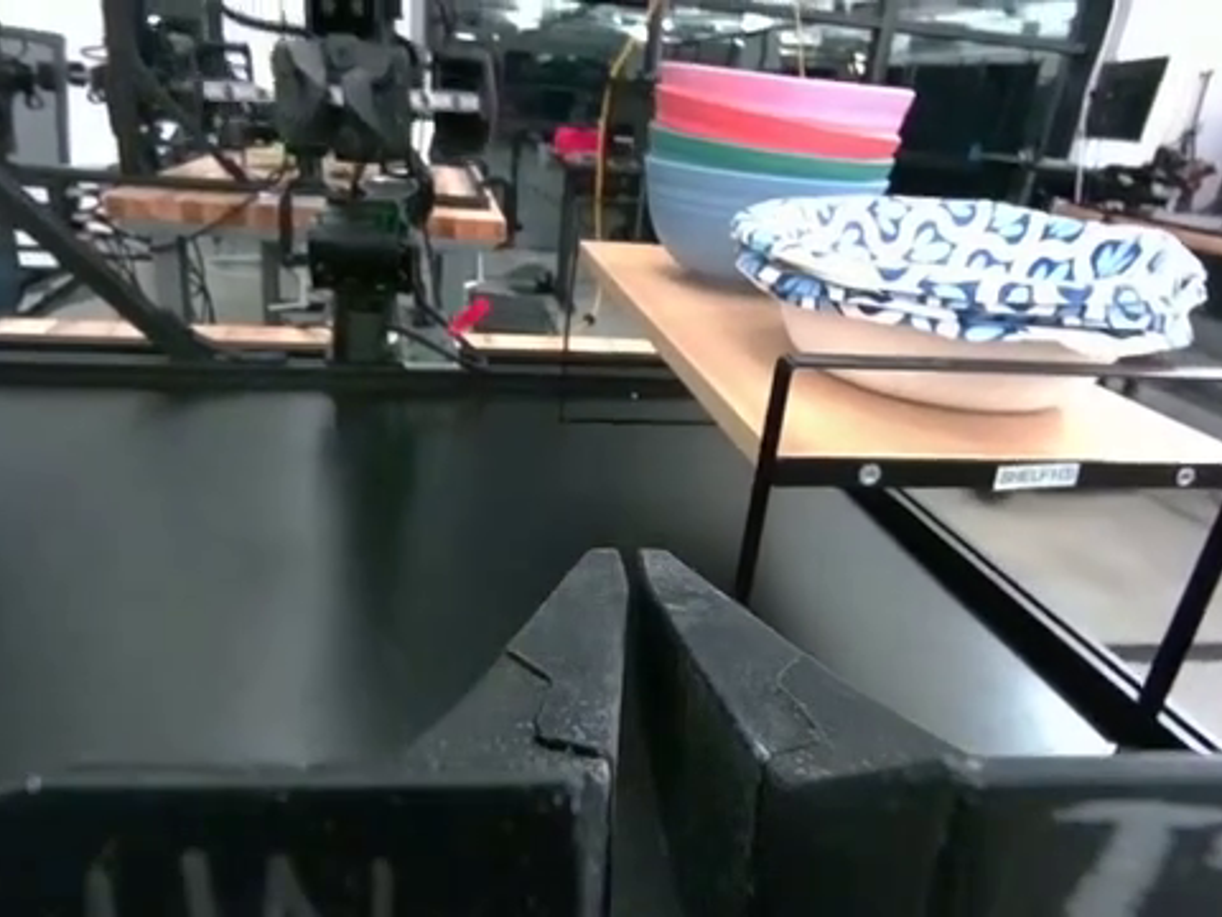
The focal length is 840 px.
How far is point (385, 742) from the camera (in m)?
0.342
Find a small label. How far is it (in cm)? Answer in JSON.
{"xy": [1014, 475], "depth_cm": 28.4}
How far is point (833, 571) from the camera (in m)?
0.497
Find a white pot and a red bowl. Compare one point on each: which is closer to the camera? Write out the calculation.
White pot: at (821, 332), depth ≈ 32.4 cm
Red bowl: at (691, 113), depth ≈ 46.8 cm
Compare the depths: 32.4 < 46.8
Answer: white pot
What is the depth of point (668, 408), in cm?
74.3
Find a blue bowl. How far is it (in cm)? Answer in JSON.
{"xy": [698, 194], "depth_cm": 47.0}
